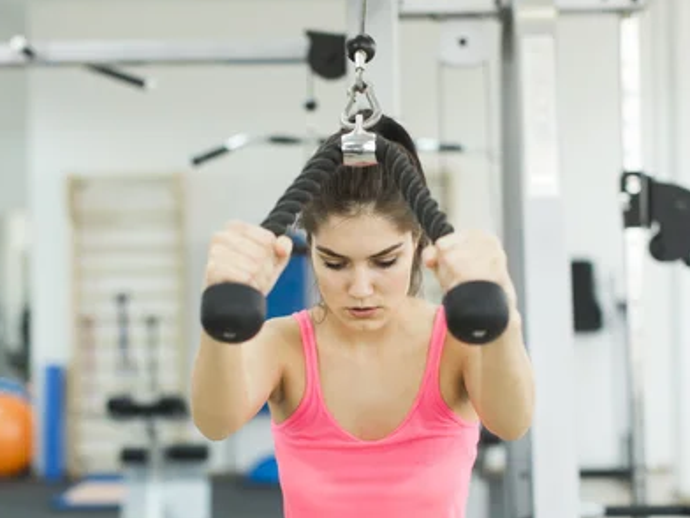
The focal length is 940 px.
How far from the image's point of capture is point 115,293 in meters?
6.35

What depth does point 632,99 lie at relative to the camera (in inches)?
87.7

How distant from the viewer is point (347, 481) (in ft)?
3.49

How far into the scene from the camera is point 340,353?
1147 millimetres

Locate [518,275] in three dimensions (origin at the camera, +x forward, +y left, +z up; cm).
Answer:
(207, -38, -4)

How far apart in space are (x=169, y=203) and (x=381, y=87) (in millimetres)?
4534

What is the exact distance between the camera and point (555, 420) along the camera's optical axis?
195cm

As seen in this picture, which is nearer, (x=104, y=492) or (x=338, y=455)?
(x=338, y=455)

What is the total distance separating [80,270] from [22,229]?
83.5 inches

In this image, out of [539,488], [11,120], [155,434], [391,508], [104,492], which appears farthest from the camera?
[11,120]

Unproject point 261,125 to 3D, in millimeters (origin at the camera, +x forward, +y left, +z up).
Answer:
(6423, 567, 901)

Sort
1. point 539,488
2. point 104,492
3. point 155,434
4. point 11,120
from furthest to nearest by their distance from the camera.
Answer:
point 11,120 > point 104,492 > point 155,434 > point 539,488

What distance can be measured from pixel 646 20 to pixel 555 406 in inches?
164

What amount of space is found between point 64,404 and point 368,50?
5.65m

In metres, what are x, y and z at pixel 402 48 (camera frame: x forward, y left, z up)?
(6.11, -0.37, 1.36)

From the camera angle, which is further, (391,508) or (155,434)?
(155,434)

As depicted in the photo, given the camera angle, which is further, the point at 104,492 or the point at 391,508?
the point at 104,492

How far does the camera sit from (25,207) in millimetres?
8257

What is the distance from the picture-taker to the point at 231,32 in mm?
6326

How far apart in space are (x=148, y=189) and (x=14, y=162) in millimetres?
2461

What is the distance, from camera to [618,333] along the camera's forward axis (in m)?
5.27

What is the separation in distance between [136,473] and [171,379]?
176cm

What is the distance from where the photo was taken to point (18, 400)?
6491 mm
